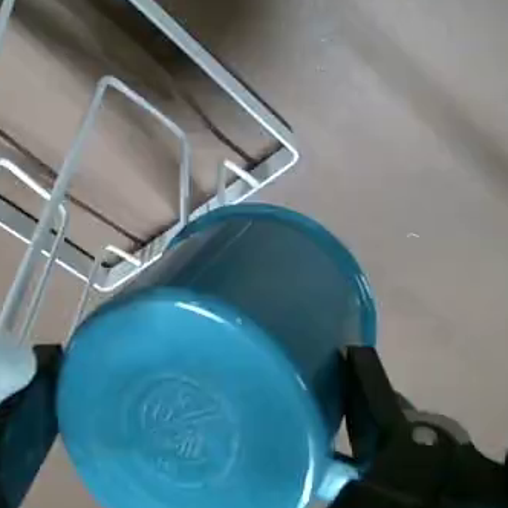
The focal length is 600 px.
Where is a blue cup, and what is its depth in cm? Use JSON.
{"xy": [199, 407], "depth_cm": 12.8}
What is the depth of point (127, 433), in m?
0.134
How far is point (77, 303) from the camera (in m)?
0.326
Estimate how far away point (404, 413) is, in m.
0.109
